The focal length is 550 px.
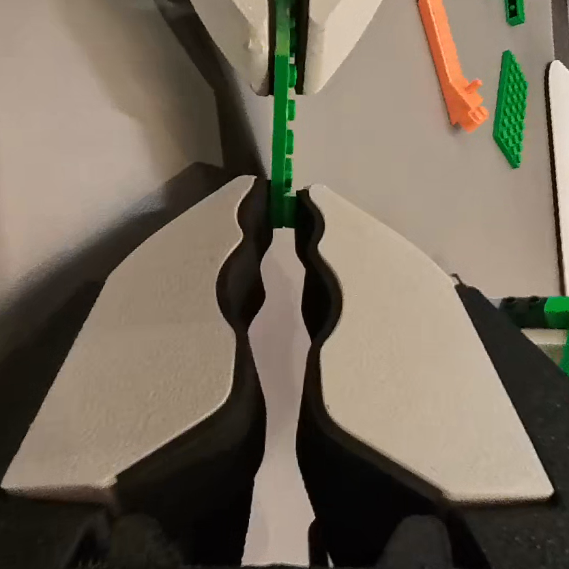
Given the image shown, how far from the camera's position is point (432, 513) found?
6.5 cm

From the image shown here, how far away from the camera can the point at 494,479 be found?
0.067m

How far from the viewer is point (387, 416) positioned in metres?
0.074

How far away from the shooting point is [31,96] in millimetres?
109

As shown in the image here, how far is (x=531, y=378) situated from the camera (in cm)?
7.9

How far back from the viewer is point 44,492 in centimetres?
6.6
